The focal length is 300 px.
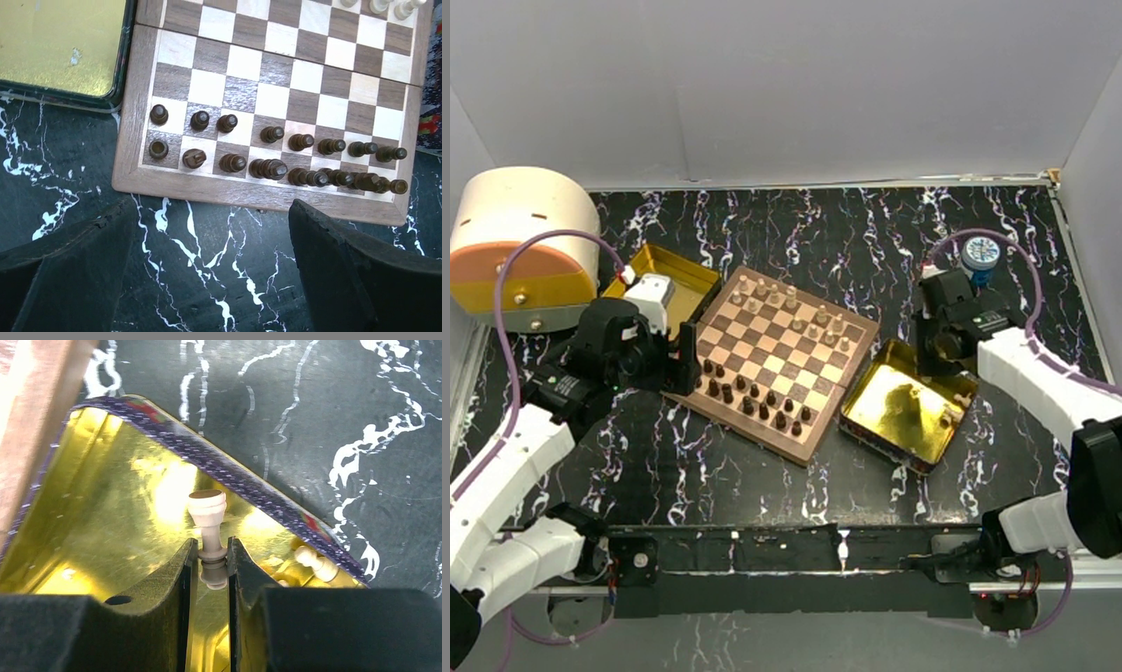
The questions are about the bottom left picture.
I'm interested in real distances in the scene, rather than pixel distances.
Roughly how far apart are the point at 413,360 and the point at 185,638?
0.18m

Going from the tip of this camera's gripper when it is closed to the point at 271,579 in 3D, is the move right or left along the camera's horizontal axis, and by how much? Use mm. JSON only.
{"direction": "right", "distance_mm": 20}

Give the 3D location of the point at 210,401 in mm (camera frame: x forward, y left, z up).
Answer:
(175, 6, 60)

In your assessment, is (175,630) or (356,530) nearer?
(175,630)

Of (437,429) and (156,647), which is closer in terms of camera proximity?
(156,647)

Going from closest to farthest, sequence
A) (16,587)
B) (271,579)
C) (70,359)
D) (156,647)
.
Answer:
(156,647) < (271,579) < (70,359) < (16,587)

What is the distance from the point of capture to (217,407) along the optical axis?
0.578 ft

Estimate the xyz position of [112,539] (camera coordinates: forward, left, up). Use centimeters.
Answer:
(20.4, 7.3, -2.3)

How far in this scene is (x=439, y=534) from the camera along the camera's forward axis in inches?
7.90

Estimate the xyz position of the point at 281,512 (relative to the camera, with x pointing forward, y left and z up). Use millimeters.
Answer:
(149, -30, -3)

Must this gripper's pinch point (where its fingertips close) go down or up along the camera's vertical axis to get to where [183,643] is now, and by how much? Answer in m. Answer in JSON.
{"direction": "down", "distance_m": 0.021}

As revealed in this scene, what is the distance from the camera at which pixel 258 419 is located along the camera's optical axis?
17.8 centimetres

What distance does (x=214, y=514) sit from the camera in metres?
0.14

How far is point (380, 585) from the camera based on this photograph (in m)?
0.22

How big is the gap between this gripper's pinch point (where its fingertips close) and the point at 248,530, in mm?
55

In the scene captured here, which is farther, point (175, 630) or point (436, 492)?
point (436, 492)

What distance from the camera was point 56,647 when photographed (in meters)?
0.03

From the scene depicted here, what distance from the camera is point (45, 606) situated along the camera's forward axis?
0.03 metres

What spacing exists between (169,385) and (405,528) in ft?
0.59

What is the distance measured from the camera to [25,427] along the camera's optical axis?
0.16 m

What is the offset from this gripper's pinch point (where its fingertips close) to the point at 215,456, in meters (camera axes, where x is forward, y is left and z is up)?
(0.012, -0.001, 0.046)

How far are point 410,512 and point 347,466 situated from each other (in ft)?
0.18

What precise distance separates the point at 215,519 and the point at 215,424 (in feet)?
0.23

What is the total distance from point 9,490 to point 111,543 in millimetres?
66

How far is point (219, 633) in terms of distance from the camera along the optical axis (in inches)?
9.18

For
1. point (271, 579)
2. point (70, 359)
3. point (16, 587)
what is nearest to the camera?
point (271, 579)
